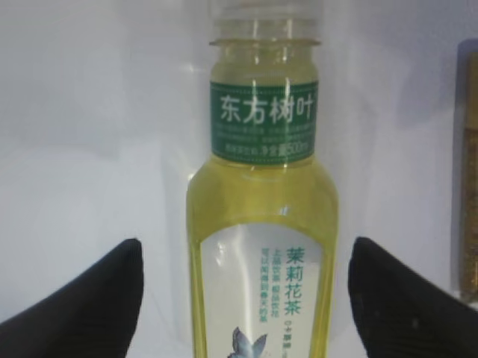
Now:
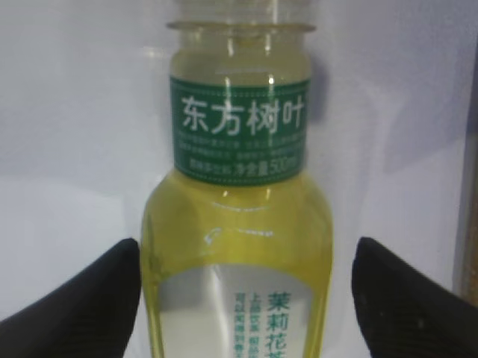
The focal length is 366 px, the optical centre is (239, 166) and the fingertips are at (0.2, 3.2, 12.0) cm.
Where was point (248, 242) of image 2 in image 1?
[271, 207]
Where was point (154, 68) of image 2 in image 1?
[197, 81]
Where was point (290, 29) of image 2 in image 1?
[301, 43]
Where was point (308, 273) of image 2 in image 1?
[318, 234]
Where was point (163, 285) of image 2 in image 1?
[205, 241]
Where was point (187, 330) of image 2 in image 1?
[222, 279]
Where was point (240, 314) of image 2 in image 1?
[264, 265]
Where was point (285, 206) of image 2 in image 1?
[299, 180]
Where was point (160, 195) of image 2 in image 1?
[202, 173]
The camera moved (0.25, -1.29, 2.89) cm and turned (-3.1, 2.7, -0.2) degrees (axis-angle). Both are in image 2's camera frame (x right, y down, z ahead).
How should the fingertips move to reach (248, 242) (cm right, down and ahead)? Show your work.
Match in image 1: (271, 207)
Lens distortion: small
Without the rotation = (271, 207) rotated by (3.1, -2.7, 0.2) degrees = (253, 187)
Disparity in y = 187 − 242 = -55 px
Pixels from centre = 187 − 166 = 21 px
Depth = (focal length × move down − pixels from centre × move ahead) / disparity = (366 × (-1.29) − 21 × 2.89) / (-55) = (-472.14 − 60.69) / (-55) = -532.83 / (-55) = 9.7 cm
Right of the camera = (x − centre x) × depth / focal length = (248 − 239) × 9.7 / 366 = 0.2 cm
Down from the camera = (y − centre y) × depth / focal length = (242 − 166) × 9.7 / 366 = 2.0 cm
Offset = (right, down, depth) − fingertips = (0.2, 2.0, 9.7) − (0.2, 3.2, 12.0) = (0.0, -1.2, -2.3) cm
Between the fingers? no
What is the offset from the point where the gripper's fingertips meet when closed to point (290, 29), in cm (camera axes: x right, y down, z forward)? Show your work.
Match in image 1: (301, 43)
Lens distortion: small
Without the rotation = (301, 43) rotated by (3.1, -2.7, 0.2) degrees = (285, 22)
Disparity in y = 22 − 29 = -7 px, too small to triangulate
Estimated depth ≈ 12.9 cm
Right of the camera = (x − centre x) × depth / focal length = (290 − 239) × 12.9 / 366 = 1.8 cm
Down from the camera = (y − centre y) × depth / focal length = (29 − 166) × 12.9 / 366 = -4.8 cm
Offset = (right, down, depth) − fingertips = (1.8, -4.8, 12.9) − (0.2, 3.2, 12.0) = (1.6, -8.0, 0.9) cm
Between the fingers? no
